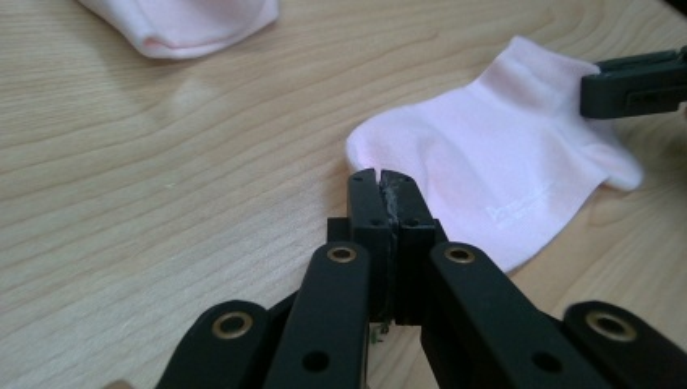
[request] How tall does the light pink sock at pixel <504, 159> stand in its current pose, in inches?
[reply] 0.8 inches.
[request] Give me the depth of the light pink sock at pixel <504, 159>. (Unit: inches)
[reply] 6.3 inches.
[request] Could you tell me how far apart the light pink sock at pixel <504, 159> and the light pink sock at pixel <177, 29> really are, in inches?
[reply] 5.8 inches.
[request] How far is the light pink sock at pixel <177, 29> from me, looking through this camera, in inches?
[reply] 5.3 inches.
